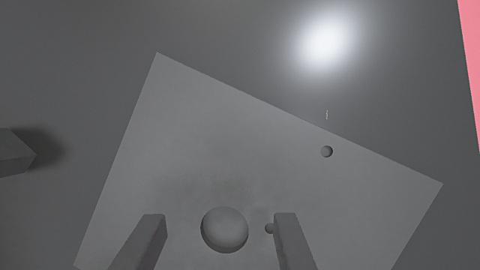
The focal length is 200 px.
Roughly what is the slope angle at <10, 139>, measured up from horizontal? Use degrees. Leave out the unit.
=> 90
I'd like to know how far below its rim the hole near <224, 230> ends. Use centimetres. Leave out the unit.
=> 0.7
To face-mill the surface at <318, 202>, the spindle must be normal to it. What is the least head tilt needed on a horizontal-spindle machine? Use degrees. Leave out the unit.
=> 90
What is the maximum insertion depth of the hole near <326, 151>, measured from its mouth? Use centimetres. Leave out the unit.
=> 0.4
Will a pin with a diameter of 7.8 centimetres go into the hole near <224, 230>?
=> No
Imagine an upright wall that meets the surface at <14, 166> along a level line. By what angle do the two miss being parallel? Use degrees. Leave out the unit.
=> 0
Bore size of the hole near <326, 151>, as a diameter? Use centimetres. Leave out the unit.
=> 0.8
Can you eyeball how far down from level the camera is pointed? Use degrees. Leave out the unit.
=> 82
